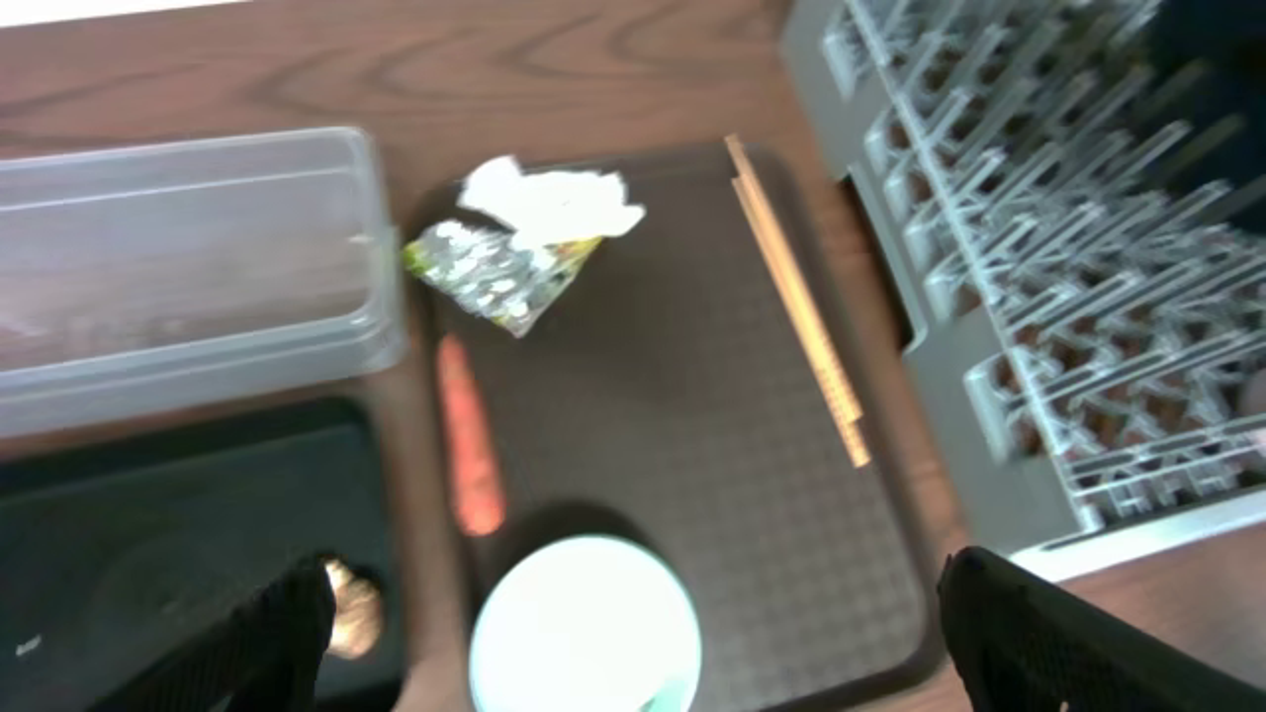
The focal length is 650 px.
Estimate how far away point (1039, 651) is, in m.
0.07
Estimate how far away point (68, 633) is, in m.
0.36
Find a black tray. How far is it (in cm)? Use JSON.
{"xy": [161, 521], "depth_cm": 38.5}
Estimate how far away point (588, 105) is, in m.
0.53
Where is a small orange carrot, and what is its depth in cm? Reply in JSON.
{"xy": [477, 493], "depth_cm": 38.3}
